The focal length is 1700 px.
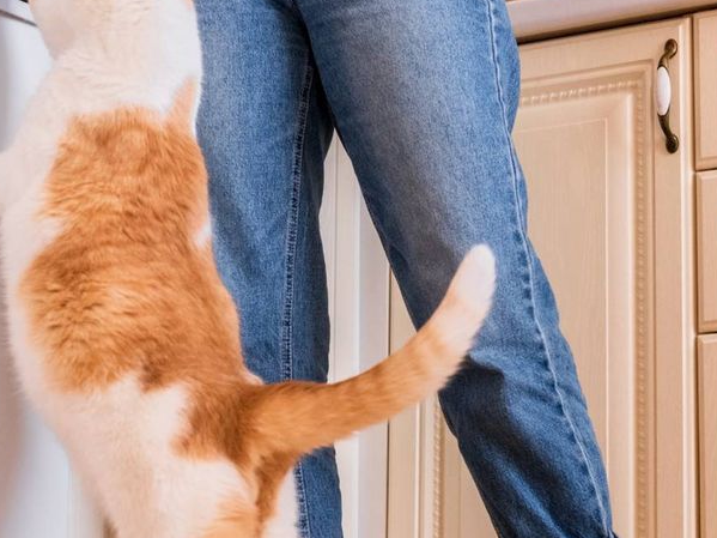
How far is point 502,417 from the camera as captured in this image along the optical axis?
1470mm

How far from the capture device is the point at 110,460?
1.29 meters

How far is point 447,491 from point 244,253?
0.63m

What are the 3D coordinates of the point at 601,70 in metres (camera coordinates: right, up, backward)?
(0.29, 0.24, -2.05)

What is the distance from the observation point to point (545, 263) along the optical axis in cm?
204

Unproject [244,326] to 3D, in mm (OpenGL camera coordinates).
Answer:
(-104, -53, -1563)

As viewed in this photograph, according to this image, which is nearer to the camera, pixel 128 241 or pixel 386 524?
pixel 128 241

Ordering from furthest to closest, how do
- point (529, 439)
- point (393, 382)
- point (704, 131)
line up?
1. point (704, 131)
2. point (529, 439)
3. point (393, 382)

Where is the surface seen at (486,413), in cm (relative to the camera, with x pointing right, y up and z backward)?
(11, -13, -148)

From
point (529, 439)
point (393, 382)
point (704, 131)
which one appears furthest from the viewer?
point (704, 131)

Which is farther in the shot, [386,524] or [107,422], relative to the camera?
[386,524]

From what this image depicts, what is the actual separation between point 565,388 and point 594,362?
0.49m

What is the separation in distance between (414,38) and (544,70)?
2.13 ft

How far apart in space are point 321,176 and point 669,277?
52cm

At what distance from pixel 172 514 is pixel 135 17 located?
0.44 metres

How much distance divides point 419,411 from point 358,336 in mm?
121

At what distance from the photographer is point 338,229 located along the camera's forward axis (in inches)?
83.3

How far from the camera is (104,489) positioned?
1.30m

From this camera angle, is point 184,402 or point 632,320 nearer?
point 184,402

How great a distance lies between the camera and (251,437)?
1.28 metres

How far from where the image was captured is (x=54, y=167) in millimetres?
1388

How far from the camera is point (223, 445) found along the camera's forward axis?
1.27m

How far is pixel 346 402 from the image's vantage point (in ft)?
4.13
